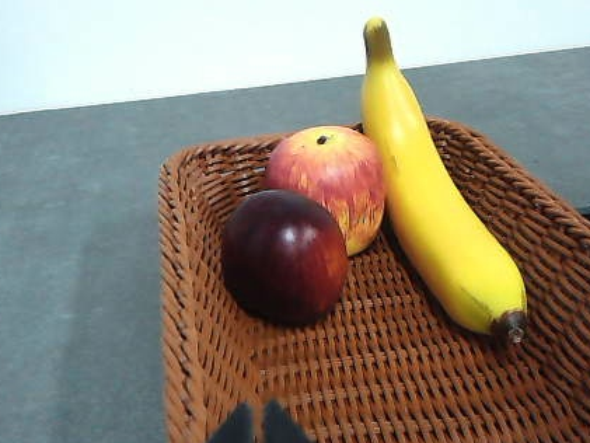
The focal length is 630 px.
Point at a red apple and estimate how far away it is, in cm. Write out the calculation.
Position in the image: (328, 181)
Opposite edges: (288, 136), (382, 216)
Size in pixels = √((382 − 288)² + (216 − 136)²) = 123 px
Physical size ≈ 7.0 cm
Distance = focal length × physical size ÷ size in pixels = 630 × 7.0 ÷ 123 = 35.9 cm
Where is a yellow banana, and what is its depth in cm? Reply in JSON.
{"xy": [430, 205], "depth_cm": 33.4}
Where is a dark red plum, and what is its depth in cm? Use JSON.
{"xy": [285, 255], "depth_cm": 29.7}
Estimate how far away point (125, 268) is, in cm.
40.2
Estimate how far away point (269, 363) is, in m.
0.31
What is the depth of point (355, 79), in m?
0.70
